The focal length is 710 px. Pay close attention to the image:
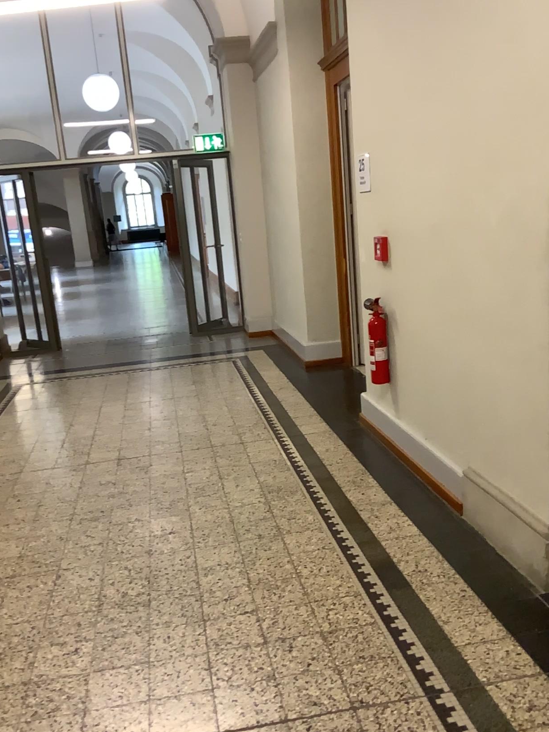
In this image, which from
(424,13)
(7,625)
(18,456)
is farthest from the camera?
(18,456)

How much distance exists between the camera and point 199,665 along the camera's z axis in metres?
2.37

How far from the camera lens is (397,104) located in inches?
143

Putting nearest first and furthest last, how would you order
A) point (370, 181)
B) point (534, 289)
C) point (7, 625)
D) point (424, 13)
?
point (534, 289) → point (7, 625) → point (424, 13) → point (370, 181)

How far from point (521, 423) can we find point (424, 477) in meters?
1.14

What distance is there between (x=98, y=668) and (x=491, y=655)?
1301mm

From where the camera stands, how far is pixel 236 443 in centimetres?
461

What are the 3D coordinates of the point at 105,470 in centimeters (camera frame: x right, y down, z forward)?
(-103, 63, 430)

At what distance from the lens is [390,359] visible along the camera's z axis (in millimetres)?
4222

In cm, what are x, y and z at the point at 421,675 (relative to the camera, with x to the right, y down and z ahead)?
(46, 96, 222)

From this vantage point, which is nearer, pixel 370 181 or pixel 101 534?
pixel 101 534

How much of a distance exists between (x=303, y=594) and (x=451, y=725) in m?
0.85

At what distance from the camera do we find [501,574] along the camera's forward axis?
2779 mm

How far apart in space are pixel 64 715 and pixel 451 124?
8.69 ft

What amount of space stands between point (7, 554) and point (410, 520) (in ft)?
6.17

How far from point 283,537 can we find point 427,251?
152cm

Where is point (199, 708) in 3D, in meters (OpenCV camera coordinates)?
(-0.23, 1.05, 2.16)

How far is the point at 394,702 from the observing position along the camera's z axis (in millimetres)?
2121

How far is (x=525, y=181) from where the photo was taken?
2.50m

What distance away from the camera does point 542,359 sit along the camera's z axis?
98.6 inches

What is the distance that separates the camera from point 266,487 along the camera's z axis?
3873mm

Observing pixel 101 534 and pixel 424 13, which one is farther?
pixel 101 534
